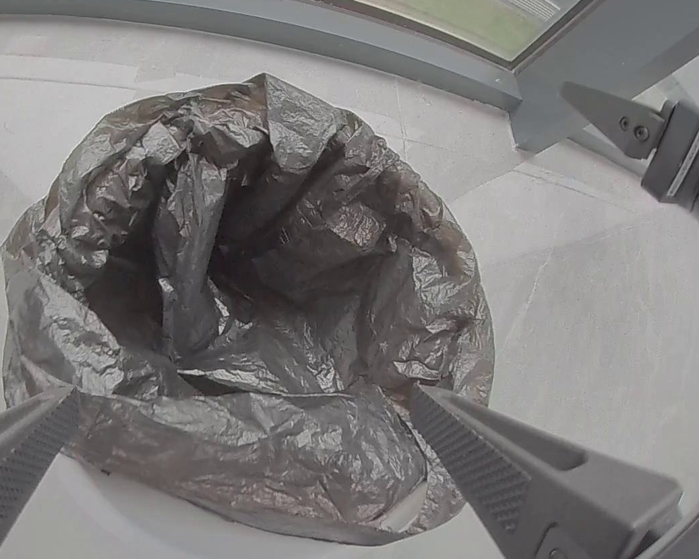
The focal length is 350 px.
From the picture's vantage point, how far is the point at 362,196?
203mm

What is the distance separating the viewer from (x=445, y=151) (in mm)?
548

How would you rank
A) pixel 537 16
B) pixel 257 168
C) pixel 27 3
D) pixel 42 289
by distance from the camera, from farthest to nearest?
pixel 537 16
pixel 27 3
pixel 257 168
pixel 42 289

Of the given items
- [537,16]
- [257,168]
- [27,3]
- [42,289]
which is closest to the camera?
[42,289]

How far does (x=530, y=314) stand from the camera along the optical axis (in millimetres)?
588

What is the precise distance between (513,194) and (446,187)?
0.16m

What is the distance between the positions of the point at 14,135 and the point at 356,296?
17.28 inches

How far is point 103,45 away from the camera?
1.066 feet

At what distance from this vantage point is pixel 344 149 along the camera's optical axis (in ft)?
0.58

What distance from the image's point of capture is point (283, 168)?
164mm

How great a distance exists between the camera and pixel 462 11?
488mm

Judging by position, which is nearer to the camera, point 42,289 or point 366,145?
point 42,289

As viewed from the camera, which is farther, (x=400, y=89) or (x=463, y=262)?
(x=400, y=89)

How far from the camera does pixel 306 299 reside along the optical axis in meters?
0.28

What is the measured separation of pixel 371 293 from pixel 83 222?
18.0cm

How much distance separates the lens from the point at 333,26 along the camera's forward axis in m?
0.44

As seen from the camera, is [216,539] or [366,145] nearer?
[366,145]

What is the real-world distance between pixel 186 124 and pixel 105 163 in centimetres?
4.1

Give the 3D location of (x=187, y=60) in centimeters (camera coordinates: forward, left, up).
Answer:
(37.8, 20.7, 29.7)

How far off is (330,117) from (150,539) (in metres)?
0.44

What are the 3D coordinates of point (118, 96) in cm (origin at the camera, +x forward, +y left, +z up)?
(33.3, 28.0, 22.9)

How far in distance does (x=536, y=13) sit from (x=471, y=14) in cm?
12.1

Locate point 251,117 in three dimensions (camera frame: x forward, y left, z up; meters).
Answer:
(0.151, 0.044, 0.077)
